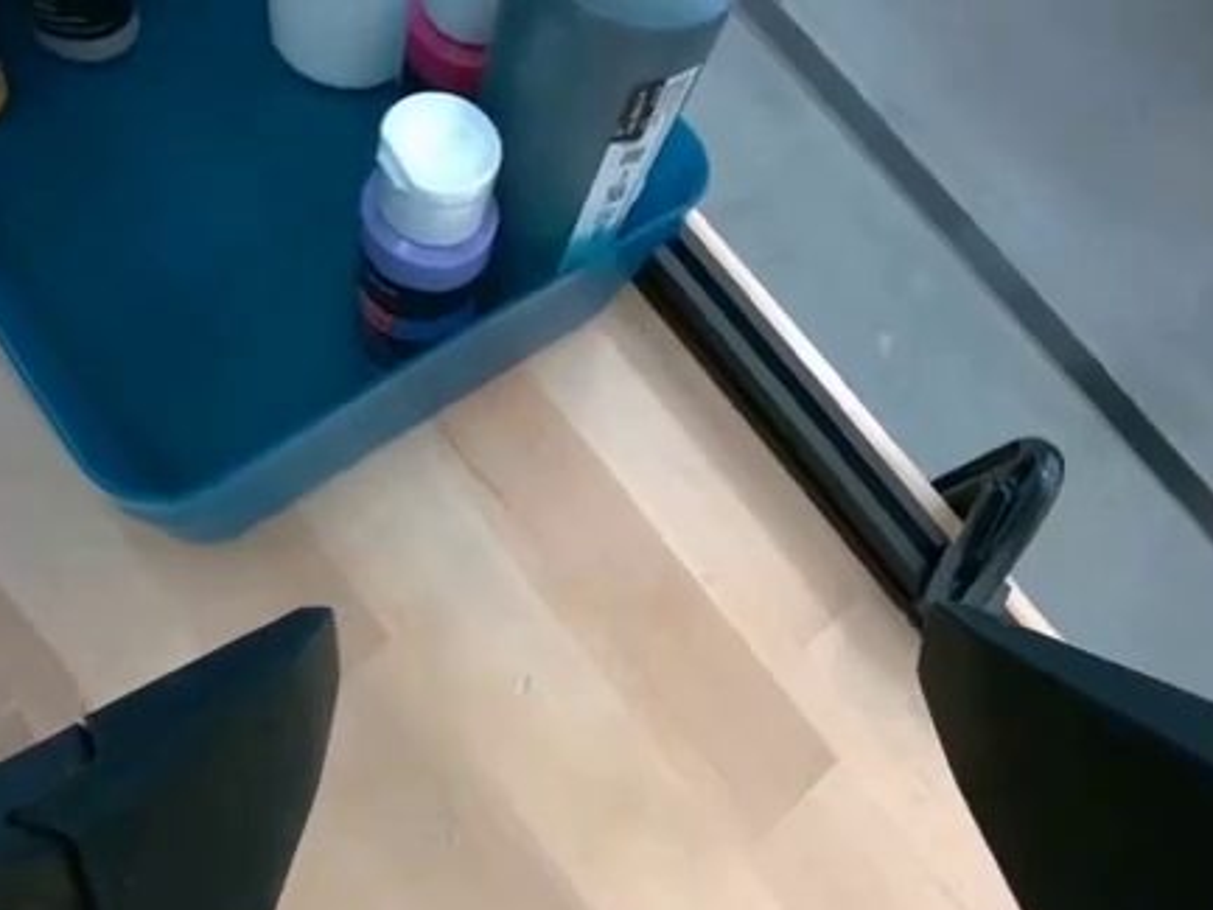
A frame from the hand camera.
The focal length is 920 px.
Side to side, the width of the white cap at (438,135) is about 26mm.
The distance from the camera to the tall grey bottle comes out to 189mm.
